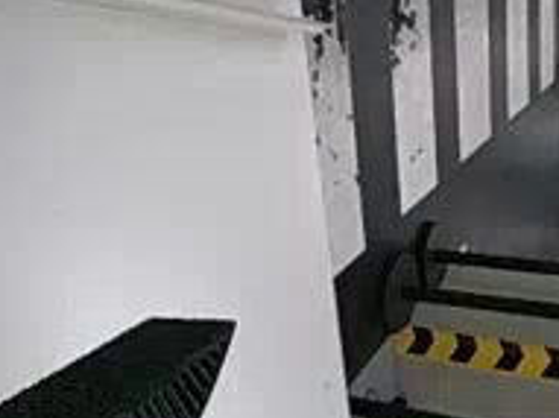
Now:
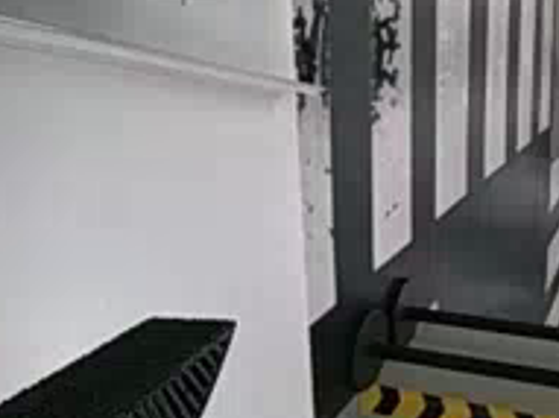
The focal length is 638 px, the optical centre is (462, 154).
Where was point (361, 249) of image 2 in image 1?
[388, 194]
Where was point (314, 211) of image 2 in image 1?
[339, 158]
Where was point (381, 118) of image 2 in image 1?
[401, 62]
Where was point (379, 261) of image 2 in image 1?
[406, 206]
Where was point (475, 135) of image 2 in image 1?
[498, 77]
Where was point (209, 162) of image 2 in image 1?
[219, 107]
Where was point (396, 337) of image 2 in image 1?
[426, 280]
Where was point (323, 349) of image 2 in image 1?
[354, 293]
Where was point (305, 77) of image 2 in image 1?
[320, 19]
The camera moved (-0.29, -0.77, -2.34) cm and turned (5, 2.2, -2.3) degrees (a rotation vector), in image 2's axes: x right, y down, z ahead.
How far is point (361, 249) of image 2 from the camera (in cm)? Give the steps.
In image 1: (388, 194)
Lens distortion: small
Without the rotation = (388, 194) rotated by (-5, -2.2, 2.3) degrees = (360, 247)
Disparity in y = 247 - 249 = -2 px, too small to triangulate
Estimated depth ≈ 249.1 cm
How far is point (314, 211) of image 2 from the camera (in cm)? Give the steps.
In image 1: (339, 158)
Lens distortion: small
Without the rotation = (339, 158) rotated by (-5, -2.2, 2.3) degrees = (312, 209)
Disparity in x = 312 - 314 = -2 px, too small to triangulate
Estimated depth ≈ 212.0 cm
